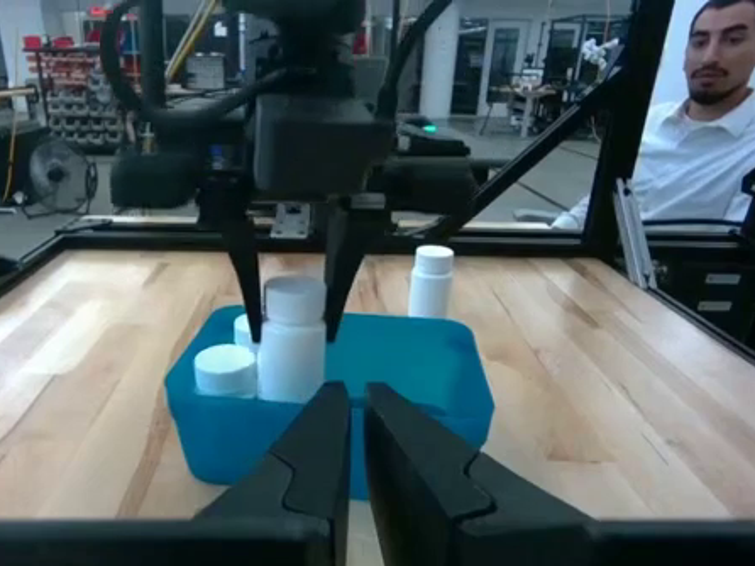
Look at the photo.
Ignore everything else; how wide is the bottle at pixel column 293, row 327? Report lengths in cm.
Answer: Approximately 3.7 centimetres.
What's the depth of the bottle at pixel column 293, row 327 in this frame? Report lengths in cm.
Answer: It's roughly 31.1 centimetres from the lens.
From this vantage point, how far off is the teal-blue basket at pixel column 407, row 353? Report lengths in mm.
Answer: Depth: 418 millimetres.
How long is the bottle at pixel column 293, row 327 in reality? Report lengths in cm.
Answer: It comes to about 7.4 centimetres.
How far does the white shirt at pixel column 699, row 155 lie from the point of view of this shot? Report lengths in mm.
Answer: 1114 millimetres, roughly.
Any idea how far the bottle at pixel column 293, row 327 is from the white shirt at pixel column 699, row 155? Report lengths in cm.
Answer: approx 119.0 centimetres
